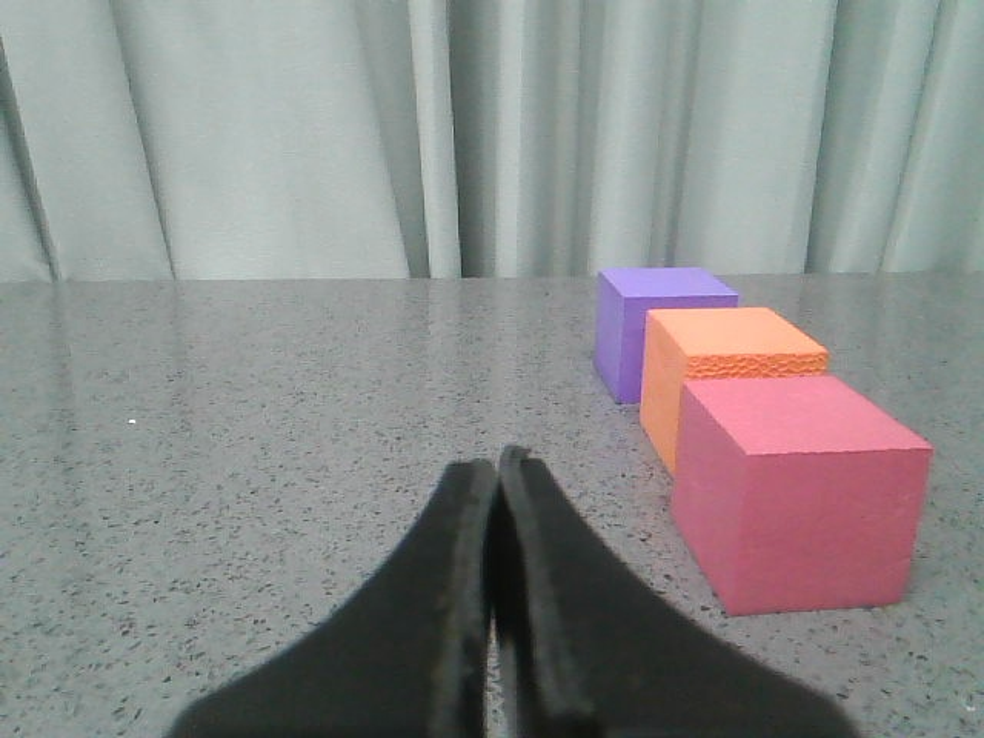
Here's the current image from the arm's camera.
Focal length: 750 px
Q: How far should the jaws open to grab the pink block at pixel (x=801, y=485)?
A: Around 87 millimetres across.
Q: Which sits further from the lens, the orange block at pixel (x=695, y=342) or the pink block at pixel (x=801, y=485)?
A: The orange block, I'd say.
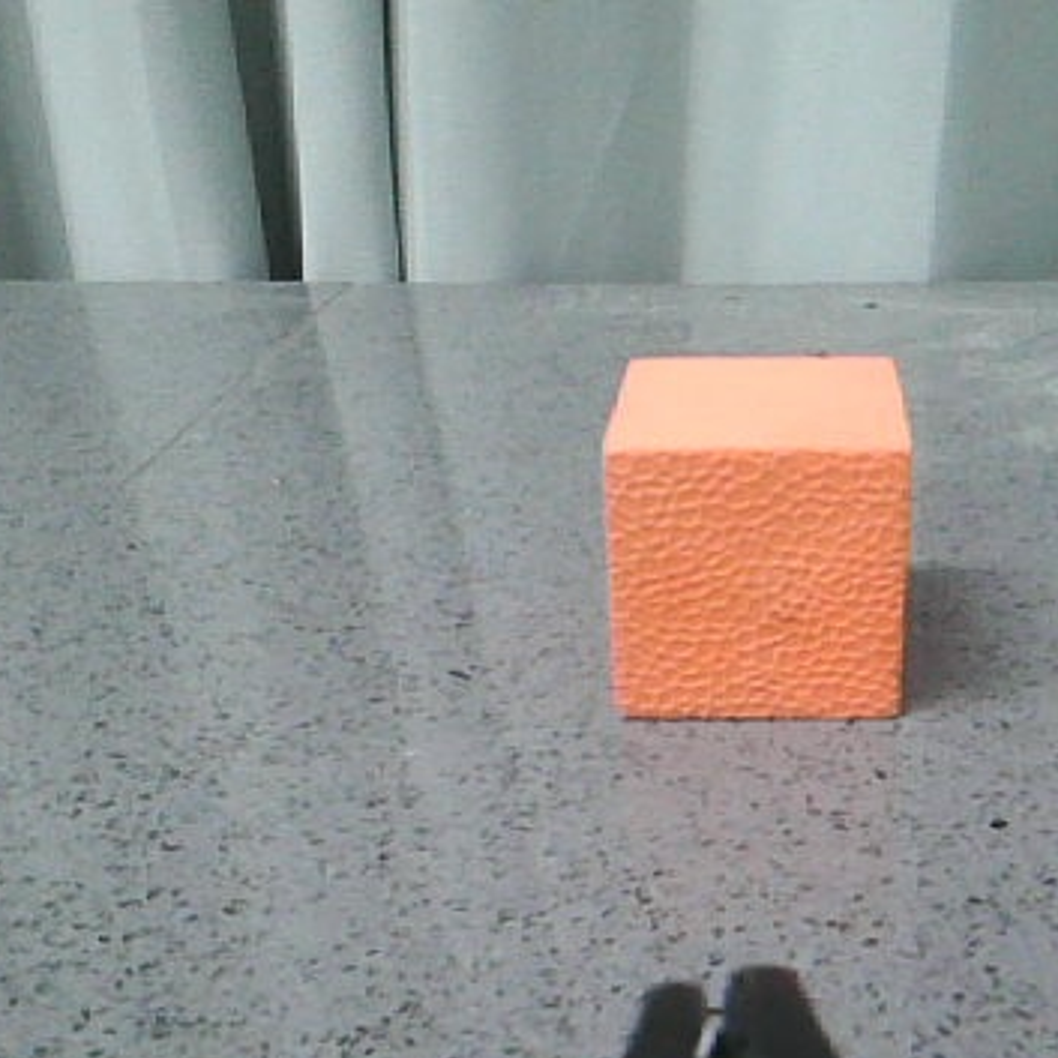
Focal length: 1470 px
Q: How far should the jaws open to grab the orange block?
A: Around 59 millimetres across.
